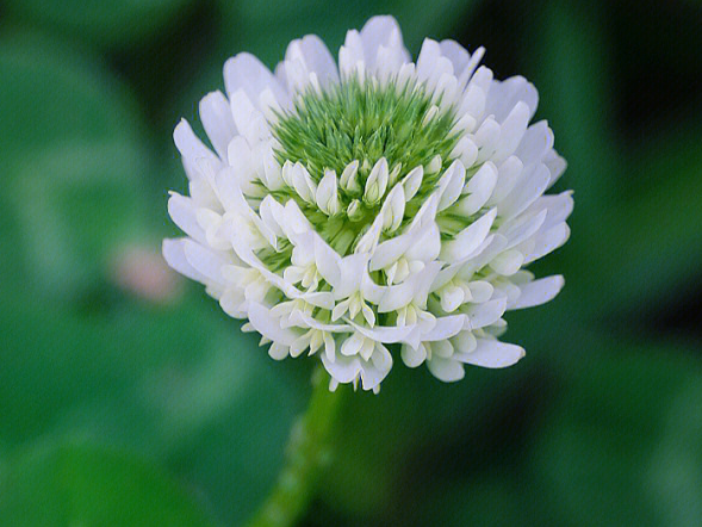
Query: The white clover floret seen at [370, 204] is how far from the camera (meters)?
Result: 0.105
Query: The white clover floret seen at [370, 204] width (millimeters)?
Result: 17
